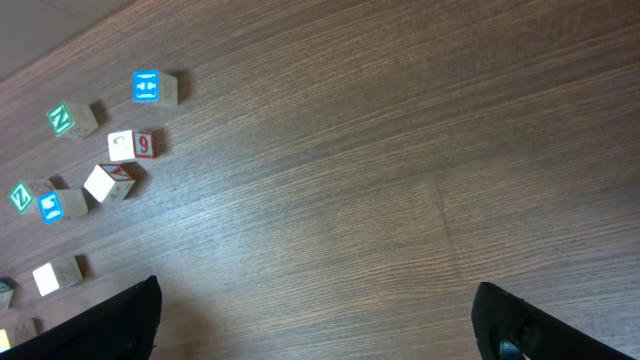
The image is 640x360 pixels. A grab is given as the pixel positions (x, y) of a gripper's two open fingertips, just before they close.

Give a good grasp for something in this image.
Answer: [[61, 183], [74, 229]]

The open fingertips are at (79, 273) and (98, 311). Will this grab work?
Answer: No

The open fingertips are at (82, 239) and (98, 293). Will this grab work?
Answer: No

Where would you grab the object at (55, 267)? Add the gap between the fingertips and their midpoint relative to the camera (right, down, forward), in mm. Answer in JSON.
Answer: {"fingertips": [[58, 254], [76, 292]], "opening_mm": 50, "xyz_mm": [-297, 111, 381]}

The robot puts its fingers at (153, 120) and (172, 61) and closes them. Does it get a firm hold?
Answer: Yes

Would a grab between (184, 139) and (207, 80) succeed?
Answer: No

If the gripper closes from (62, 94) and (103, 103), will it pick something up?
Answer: No

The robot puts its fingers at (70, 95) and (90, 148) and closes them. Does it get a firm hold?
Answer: Yes

